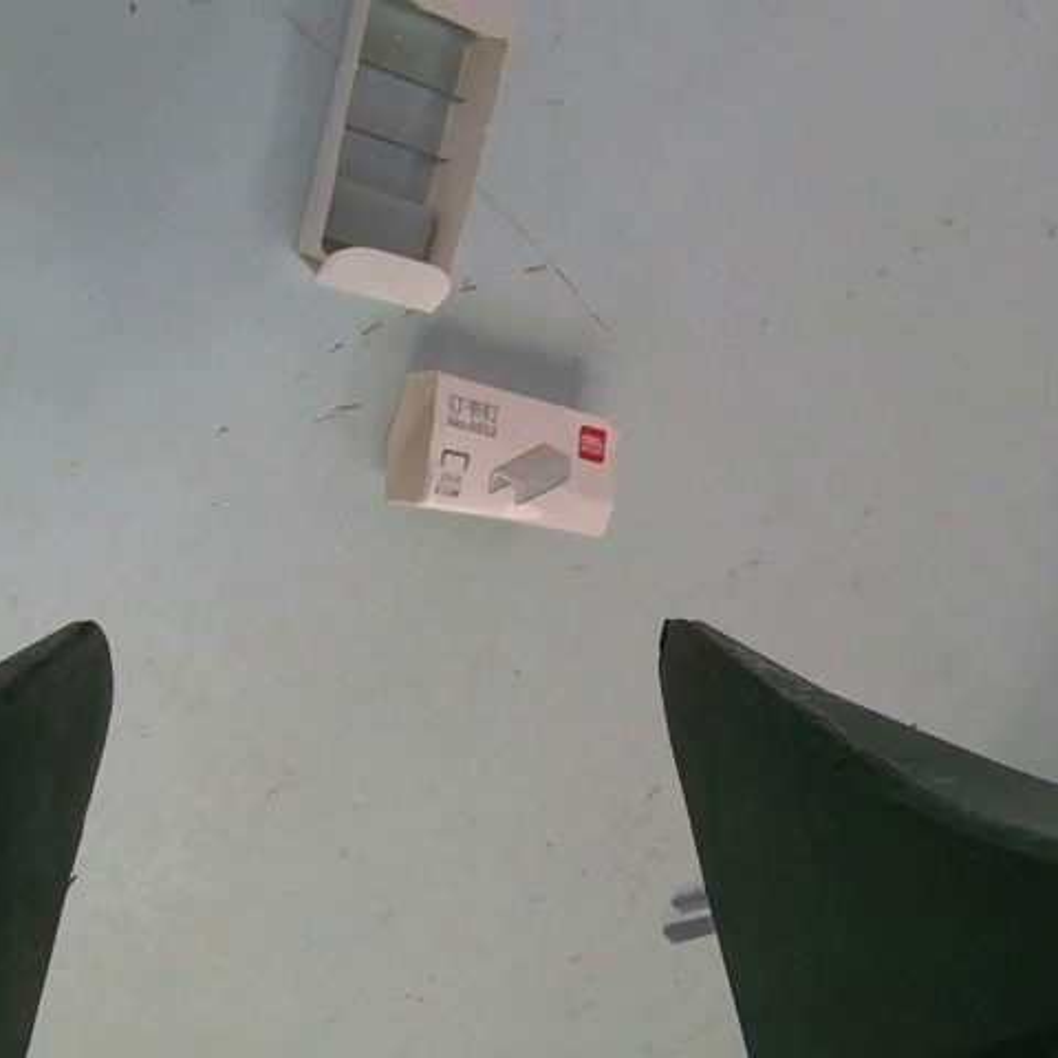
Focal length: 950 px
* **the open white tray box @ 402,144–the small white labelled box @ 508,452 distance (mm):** 70
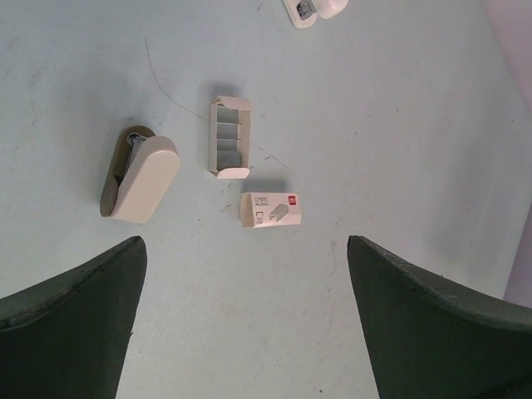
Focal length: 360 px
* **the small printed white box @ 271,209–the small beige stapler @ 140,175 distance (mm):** 132
